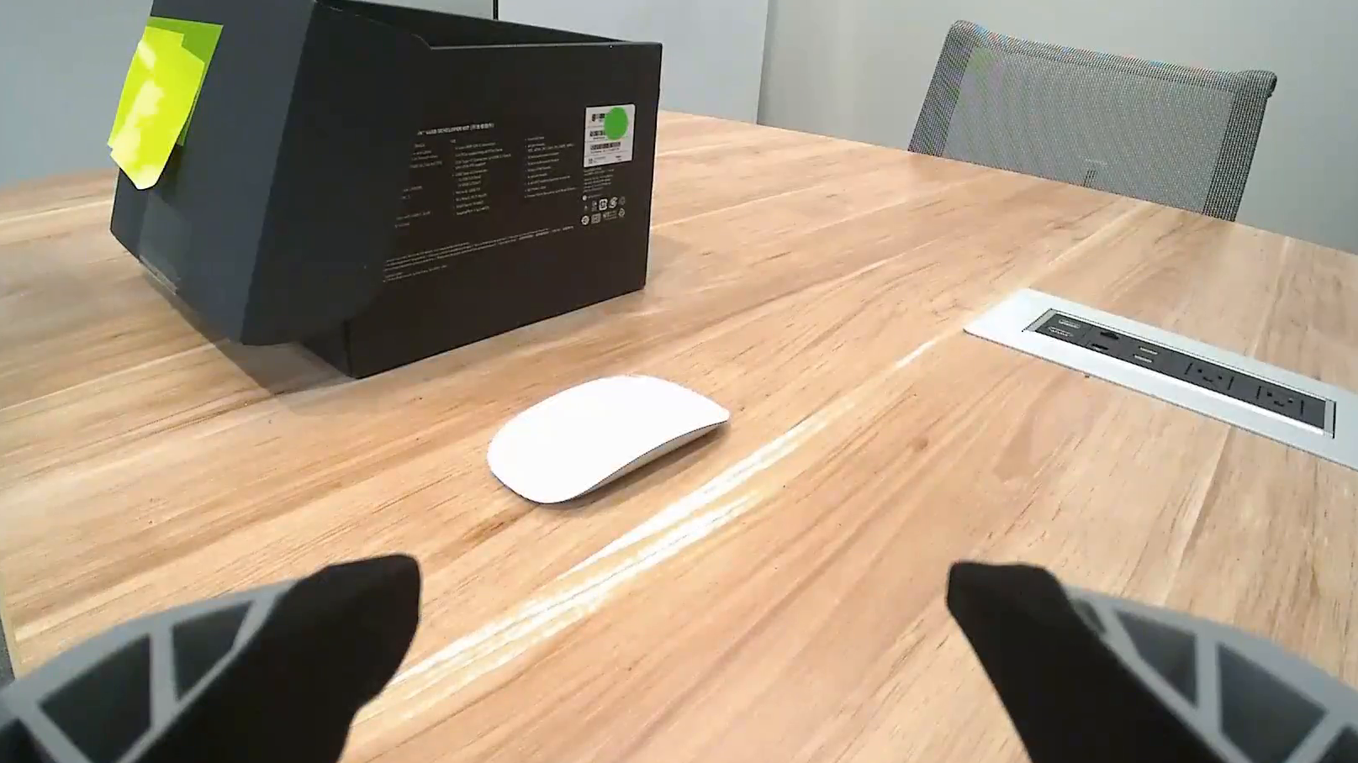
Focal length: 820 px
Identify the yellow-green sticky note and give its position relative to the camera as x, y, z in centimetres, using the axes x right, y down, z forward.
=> -28.1, -14.9, 41.7
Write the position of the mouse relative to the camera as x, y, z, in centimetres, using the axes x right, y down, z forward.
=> -2.8, 3.1, 34.1
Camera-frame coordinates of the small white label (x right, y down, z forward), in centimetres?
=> -4.3, -13.3, 46.5
